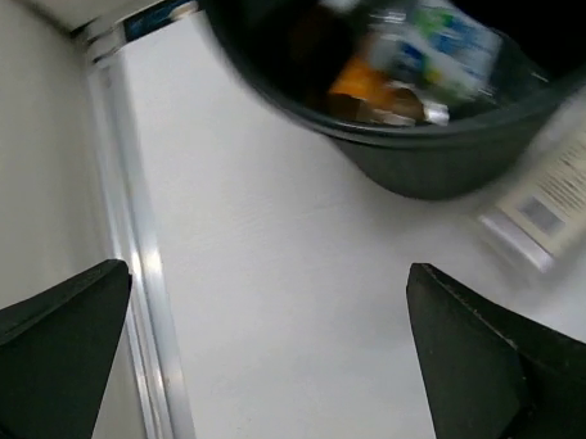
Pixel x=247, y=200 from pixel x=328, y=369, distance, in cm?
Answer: It's about 18.3 centimeters.
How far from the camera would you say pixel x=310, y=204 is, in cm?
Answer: Roughly 49.7 centimeters.
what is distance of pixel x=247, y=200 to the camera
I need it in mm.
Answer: Looks like 517 millimeters.
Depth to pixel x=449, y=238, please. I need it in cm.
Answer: About 45.4 centimeters.
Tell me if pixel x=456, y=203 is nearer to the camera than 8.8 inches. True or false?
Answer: False
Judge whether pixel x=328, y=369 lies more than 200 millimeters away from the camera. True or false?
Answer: True
